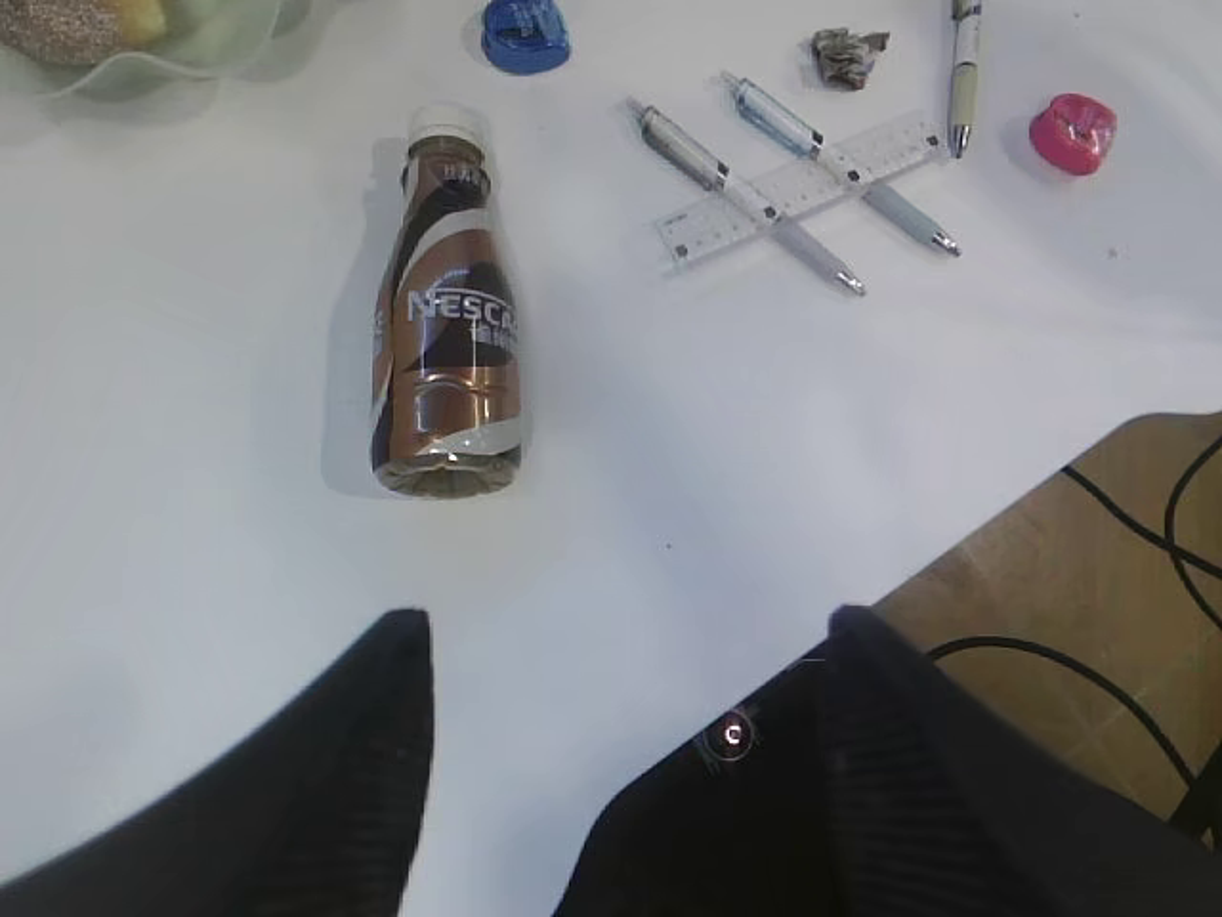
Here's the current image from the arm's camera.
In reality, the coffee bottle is 52 mm wide.
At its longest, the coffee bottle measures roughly 167 mm.
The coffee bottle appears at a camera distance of 347 mm.
